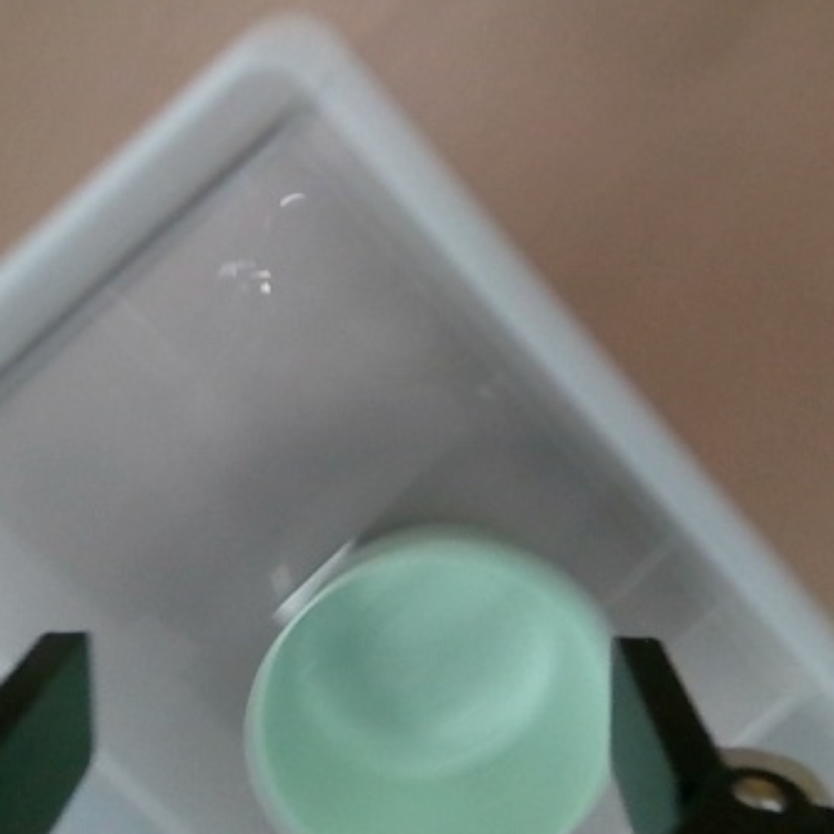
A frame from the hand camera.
### Along the tool's pointing axis, how far past the tip is the bowl near (430, 698)?
0.188 meters

### What left-right and up-down translation of the end effector aligns it with the bowl near (430, 698), leaving depth alone?
0.016 meters right / 0.106 meters down

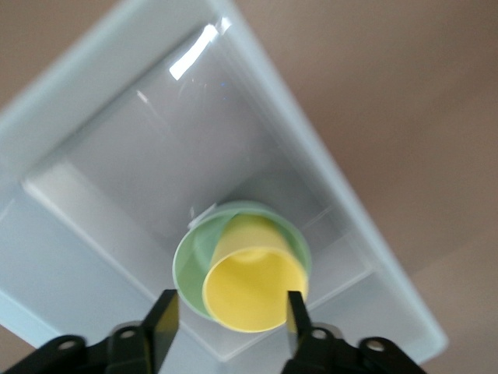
### Along the tool's pointing axis, how far past the tip is the cup near (253, 280)?
0.110 meters

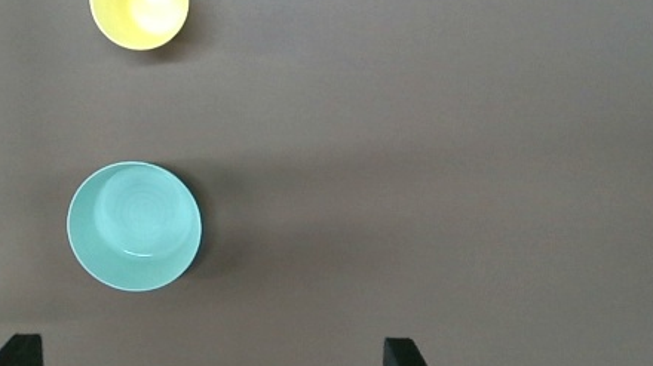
### Along the tool's pointing axis, how far past the tip is the bowl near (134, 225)?
0.392 meters

